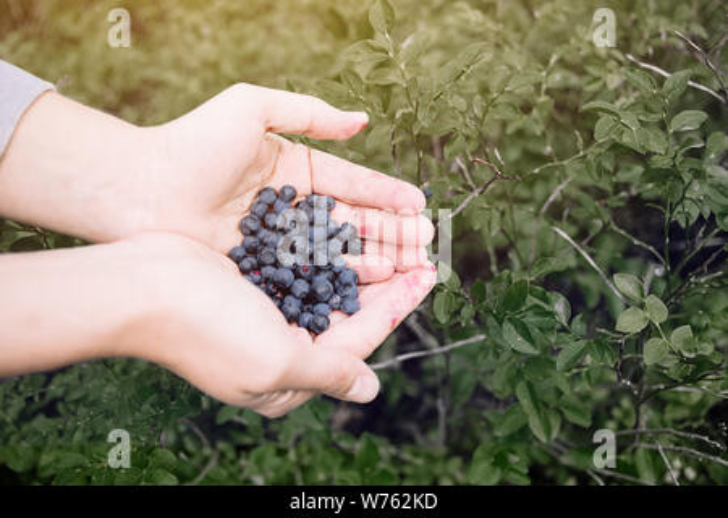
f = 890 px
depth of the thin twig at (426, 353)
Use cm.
about 54.2 centimeters
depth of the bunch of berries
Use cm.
about 53.6 centimeters
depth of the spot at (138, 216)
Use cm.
about 51.6 centimeters
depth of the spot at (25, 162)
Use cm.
about 51.1 centimeters
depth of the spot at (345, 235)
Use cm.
about 54.2 centimeters
